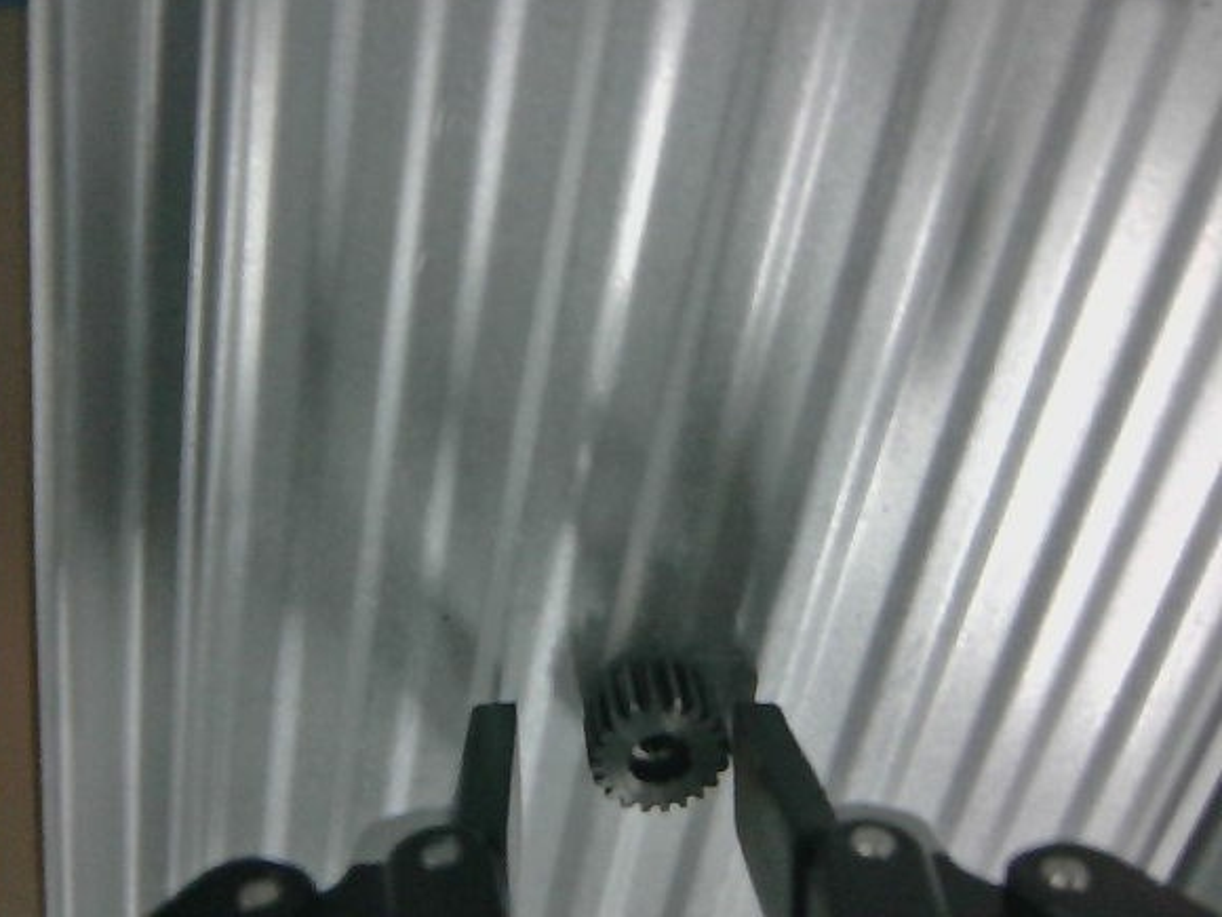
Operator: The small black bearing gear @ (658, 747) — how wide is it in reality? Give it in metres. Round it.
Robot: It's about 0.02 metres across.
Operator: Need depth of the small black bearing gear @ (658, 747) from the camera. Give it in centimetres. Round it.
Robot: Approximately 15 centimetres.
